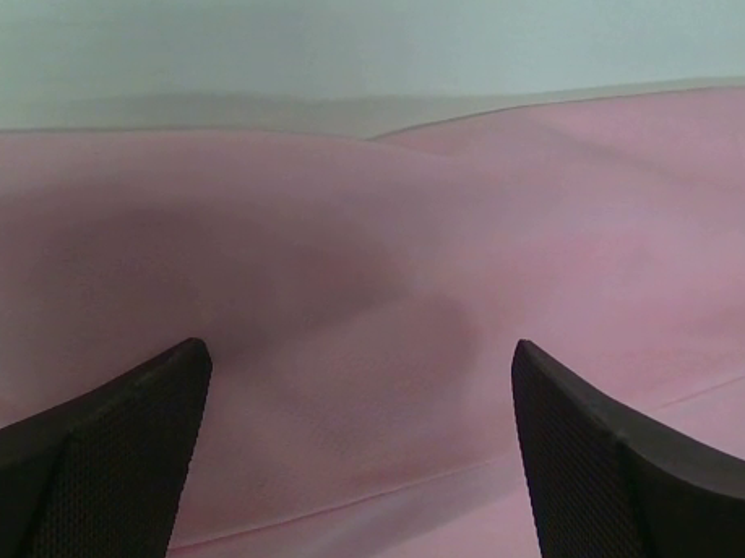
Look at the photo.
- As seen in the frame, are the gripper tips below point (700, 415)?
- no
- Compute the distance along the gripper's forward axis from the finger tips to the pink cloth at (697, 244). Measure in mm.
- 70 millimeters
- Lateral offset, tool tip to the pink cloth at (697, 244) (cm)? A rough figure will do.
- right 12 centimeters
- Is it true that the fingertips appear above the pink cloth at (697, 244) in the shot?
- no
